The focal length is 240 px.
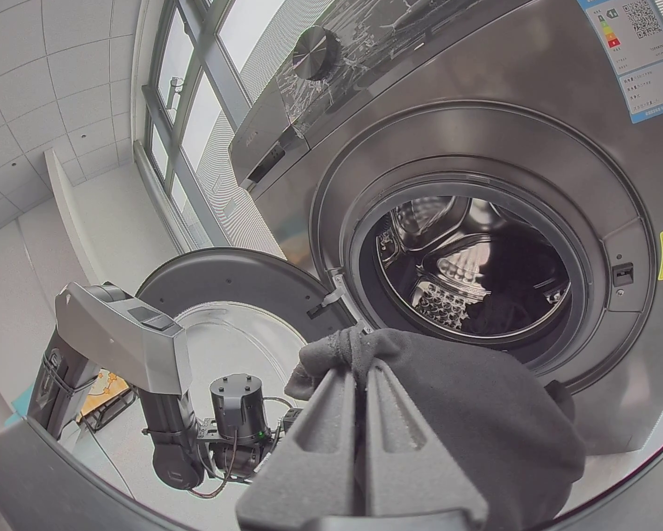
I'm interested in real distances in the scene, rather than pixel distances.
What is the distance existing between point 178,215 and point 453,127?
369.3 centimetres

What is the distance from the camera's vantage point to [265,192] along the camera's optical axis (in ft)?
1.320

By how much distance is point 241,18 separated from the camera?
2.992ft

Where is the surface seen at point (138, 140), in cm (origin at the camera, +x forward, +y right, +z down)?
(265.3, -280.1, -165.2)

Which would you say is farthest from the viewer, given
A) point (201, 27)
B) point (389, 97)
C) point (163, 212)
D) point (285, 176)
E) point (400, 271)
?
point (163, 212)

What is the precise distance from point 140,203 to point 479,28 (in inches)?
155.69

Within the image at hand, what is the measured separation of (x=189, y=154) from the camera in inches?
83.76

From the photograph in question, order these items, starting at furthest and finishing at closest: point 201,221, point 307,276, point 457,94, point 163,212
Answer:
point 163,212 → point 201,221 → point 307,276 → point 457,94

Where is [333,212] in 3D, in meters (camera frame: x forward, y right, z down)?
(0.333, 0.003, -0.074)

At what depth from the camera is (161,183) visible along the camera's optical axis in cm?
295.8

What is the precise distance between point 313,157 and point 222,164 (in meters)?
1.891

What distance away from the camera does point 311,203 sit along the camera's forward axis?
0.343m

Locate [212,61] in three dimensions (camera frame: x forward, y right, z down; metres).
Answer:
(1.080, -0.758, -1.191)

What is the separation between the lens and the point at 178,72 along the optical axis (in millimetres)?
1470

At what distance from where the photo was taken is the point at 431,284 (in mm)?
630

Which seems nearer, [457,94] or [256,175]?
[457,94]

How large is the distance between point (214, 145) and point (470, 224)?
6.498 feet

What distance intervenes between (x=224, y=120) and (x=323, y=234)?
1.637m

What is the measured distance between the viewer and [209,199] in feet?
7.663

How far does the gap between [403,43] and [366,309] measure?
1.204 feet

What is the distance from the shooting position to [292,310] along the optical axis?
0.395 m

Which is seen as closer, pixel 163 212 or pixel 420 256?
pixel 420 256

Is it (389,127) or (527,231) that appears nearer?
(389,127)
